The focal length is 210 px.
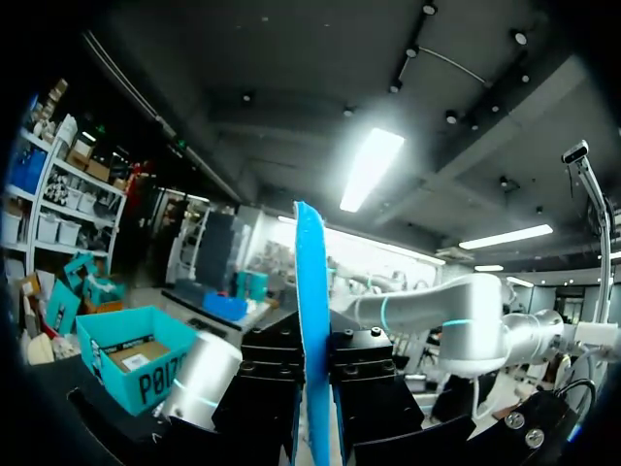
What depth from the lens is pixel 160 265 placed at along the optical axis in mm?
3453

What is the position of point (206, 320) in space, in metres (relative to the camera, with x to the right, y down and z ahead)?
(-0.814, 0.573, 1.231)

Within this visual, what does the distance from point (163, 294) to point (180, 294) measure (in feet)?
0.533

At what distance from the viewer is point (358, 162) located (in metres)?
2.073

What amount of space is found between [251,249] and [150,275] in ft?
11.133

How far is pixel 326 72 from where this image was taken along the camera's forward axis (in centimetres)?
173.9

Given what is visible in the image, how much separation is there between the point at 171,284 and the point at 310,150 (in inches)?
156.20

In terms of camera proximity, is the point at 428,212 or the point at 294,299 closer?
the point at 294,299

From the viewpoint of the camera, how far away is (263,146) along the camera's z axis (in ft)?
12.378

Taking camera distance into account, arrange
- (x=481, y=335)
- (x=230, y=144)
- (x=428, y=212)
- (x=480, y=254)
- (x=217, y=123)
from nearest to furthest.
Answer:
(x=481, y=335) < (x=217, y=123) < (x=230, y=144) < (x=428, y=212) < (x=480, y=254)

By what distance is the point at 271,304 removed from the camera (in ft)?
7.101

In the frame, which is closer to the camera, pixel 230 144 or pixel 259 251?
pixel 230 144

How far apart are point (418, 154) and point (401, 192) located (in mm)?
1302

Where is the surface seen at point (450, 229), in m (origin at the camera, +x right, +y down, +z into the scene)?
(3.622, -0.315, 4.847)

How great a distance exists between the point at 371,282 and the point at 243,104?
3.140 meters

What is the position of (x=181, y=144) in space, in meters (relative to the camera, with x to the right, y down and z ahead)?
(-2.541, -1.788, 2.843)

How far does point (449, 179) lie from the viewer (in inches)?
98.09

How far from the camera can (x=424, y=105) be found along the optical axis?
1758 millimetres

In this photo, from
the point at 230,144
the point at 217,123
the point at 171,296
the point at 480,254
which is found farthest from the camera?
the point at 480,254

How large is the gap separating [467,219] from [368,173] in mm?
3456

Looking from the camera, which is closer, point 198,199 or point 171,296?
point 171,296

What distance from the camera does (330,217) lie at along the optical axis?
606.7cm

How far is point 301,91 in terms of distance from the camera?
213.8 cm
